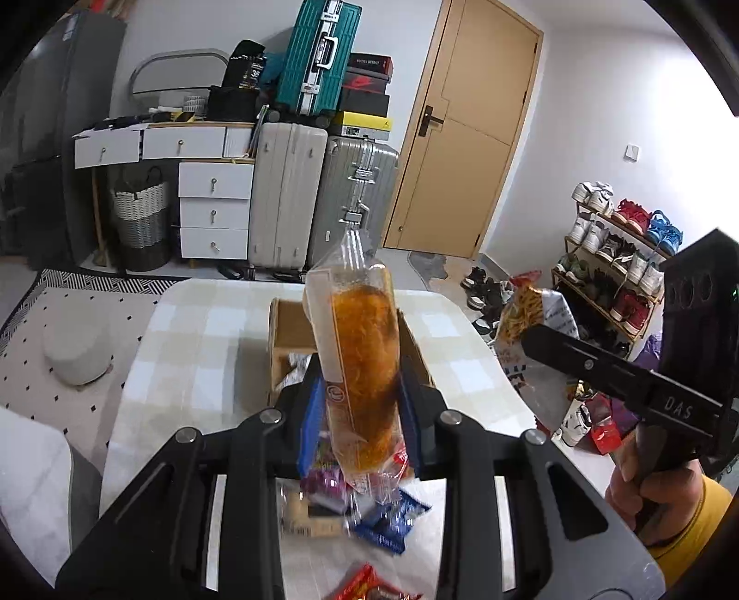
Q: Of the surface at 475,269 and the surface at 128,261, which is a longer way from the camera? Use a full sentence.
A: Looking at the surface at 475,269 and the surface at 128,261, the one further back is the surface at 475,269.
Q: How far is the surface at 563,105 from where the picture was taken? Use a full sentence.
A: From where the picture was taken, the surface at 563,105 is about 153 centimetres away.
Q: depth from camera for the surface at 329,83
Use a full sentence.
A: Looking through the camera, the surface at 329,83 is about 105 centimetres away.
